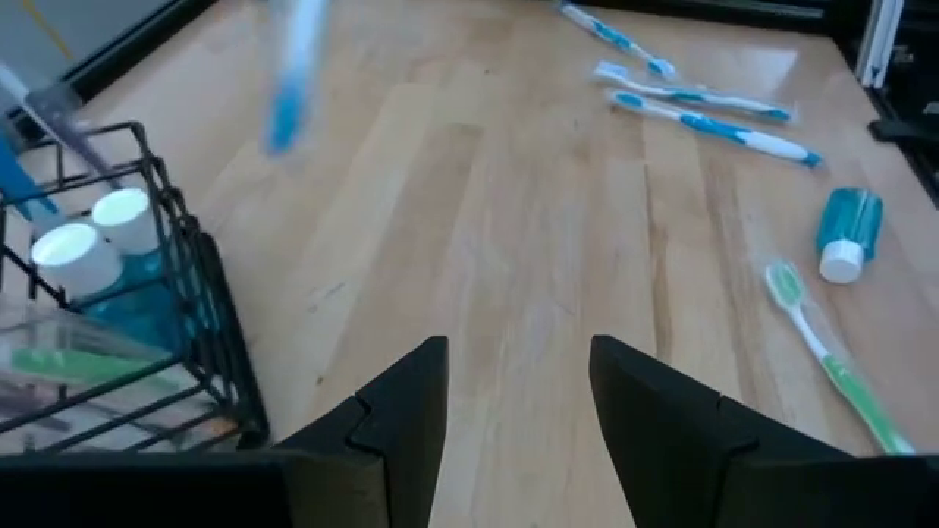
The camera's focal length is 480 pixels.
For someone standing across from the camera and looking straight back at it, is the blue mouthwash bottle located at <77, 257> to the left or right of the small blue bottle located at <853, 217>?
Answer: right
If the small blue bottle located at <853, 217> were nudged slightly to the right from the camera's view, would the small blue bottle located at <853, 217> and the blue mouthwash bottle located at <77, 257> end up closer together or further apart?
Answer: further apart
